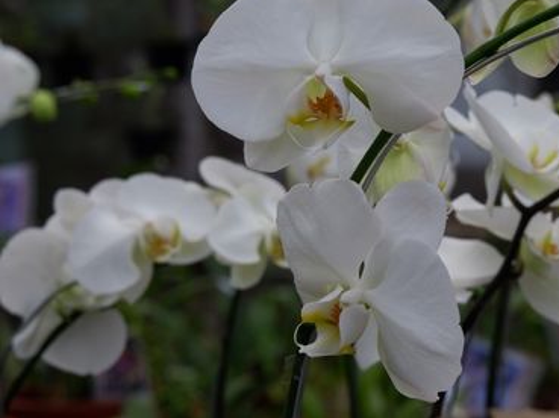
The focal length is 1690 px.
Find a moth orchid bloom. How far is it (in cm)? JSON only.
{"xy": [323, 56], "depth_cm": 63.3}
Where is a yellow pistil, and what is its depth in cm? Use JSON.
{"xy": [318, 105], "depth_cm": 62.5}
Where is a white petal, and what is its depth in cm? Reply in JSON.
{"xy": [417, 321], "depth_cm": 61.3}
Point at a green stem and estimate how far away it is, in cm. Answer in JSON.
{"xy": [546, 17], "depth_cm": 61.5}
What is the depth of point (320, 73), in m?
0.624
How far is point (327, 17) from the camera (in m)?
0.637
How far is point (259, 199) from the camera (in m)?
0.823
